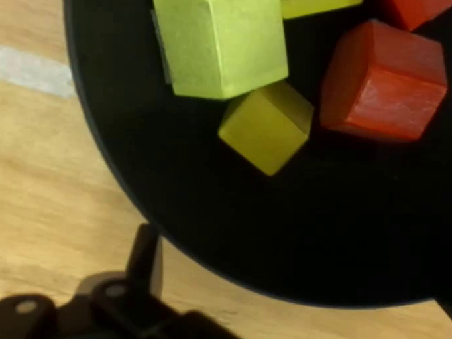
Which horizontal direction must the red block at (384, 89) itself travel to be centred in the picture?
Left.
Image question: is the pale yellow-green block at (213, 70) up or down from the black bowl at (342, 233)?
Up.
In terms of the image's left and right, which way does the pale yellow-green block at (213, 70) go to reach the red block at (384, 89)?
Right.
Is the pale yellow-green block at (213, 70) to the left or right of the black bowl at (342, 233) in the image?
Left.
